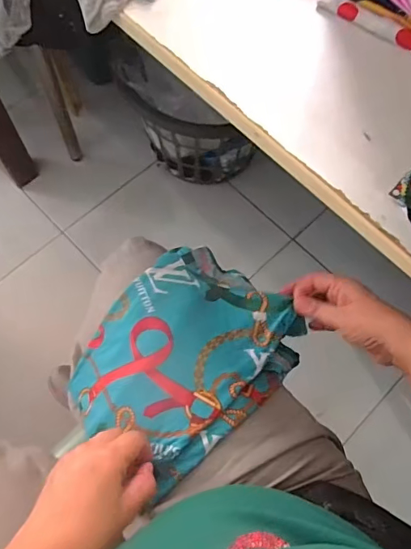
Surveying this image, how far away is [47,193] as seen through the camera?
1152 mm

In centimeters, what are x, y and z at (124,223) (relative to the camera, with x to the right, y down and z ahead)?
(-19.2, -11.9, 108.8)

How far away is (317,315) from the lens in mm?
471

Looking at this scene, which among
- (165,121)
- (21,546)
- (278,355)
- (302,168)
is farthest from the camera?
(165,121)

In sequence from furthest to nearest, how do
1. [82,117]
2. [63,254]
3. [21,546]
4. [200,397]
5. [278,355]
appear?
[82,117] → [63,254] → [278,355] → [200,397] → [21,546]

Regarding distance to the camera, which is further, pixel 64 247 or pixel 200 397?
pixel 64 247

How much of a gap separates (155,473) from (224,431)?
0.247 feet

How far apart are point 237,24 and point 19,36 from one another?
240mm

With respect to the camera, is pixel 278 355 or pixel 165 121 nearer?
pixel 278 355

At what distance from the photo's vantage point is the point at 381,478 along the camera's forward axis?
3.168 feet

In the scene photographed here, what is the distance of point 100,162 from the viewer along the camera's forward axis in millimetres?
1228

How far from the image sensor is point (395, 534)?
384 millimetres

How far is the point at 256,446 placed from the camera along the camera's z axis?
43.0cm

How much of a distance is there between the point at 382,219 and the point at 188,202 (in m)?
0.782

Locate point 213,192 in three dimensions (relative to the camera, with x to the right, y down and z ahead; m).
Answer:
(0.019, -0.204, 1.150)

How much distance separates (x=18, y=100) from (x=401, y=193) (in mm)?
1178

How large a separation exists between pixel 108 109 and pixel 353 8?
900mm

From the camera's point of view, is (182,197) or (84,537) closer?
(84,537)

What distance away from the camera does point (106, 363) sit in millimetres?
487

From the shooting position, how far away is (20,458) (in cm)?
52.0

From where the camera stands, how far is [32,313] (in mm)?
1038

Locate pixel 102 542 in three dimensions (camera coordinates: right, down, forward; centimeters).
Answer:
(-7.7, 20.1, 33.6)

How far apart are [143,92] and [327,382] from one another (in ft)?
2.343
